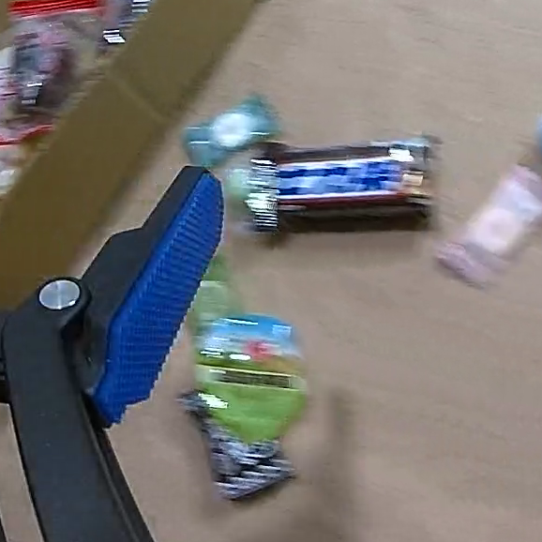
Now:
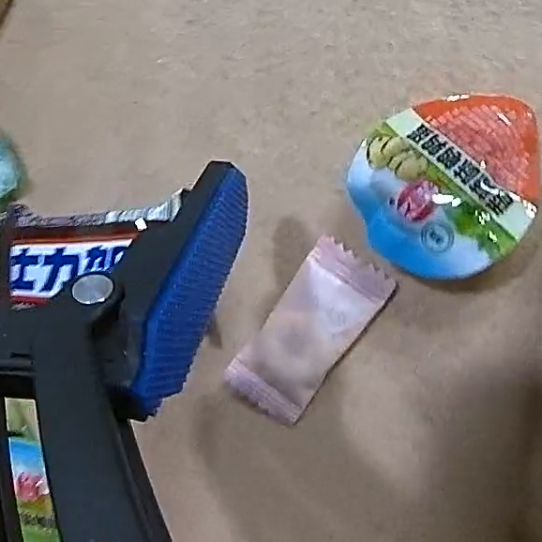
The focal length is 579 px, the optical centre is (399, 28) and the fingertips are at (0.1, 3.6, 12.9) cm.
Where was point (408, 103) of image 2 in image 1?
out of view
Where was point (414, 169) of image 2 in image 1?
out of view
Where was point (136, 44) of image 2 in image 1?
[381, 49]
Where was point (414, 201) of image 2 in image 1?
out of view
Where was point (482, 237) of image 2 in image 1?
out of view
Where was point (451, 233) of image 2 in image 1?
out of view
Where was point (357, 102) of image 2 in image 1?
[538, 96]
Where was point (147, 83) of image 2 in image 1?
[391, 75]
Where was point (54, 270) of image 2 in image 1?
[322, 178]
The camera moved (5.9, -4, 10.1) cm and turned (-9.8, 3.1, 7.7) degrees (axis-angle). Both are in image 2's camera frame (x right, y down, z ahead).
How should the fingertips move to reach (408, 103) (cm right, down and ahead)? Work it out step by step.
Match in image 1: out of view, so can't triangulate
Depth by eye ≈ 14.8 cm
Right of the camera = (x - centre x) * depth / focal length = (408 - 399) * 14.8 / 579 = 0.2 cm
Down from the camera = (y - centre y) * depth / focal length = (103 - 28) * 14.8 / 579 = 1.9 cm
Offset = (right, down, depth) - fingertips = (0.2, 1.9, 14.8) - (0.1, 3.6, 12.9) = (0.1, -1.7, 1.9) cm
Between the fingers? no
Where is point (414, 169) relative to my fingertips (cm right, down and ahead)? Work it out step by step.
Match in image 1: out of view, so can't triangulate
Depth by eye ≈ 12.3 cm
Right of the camera = (x - centre x) * depth / focal length = (414 - 399) * 12.3 / 579 = 0.3 cm
Down from the camera = (y - centre y) * depth / focal length = (169 - 28) * 12.3 / 579 = 3.0 cm
Offset = (right, down, depth) - fingertips = (0.3, 3.0, 12.3) - (0.1, 3.6, 12.9) = (0.2, -0.6, -0.6) cm
Between the fingers? yes
